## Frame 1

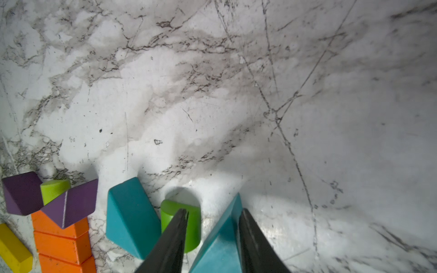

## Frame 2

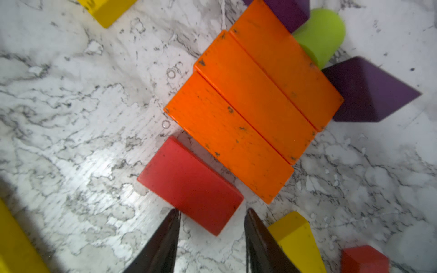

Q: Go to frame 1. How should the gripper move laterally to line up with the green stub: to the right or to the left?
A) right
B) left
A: B
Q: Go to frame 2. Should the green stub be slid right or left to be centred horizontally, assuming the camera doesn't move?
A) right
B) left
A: B
